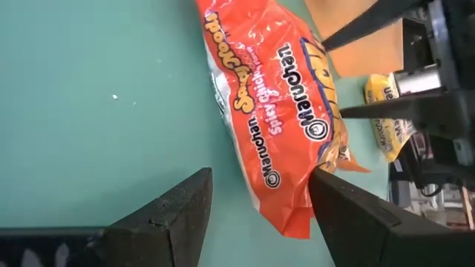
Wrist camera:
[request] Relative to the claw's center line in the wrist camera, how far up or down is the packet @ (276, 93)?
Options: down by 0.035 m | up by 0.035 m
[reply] up by 0.035 m
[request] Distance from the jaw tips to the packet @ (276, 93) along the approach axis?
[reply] 0.017 m.
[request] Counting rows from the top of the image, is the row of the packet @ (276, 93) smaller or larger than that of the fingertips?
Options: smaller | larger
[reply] smaller
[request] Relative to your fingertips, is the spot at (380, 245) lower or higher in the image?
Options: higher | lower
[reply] lower
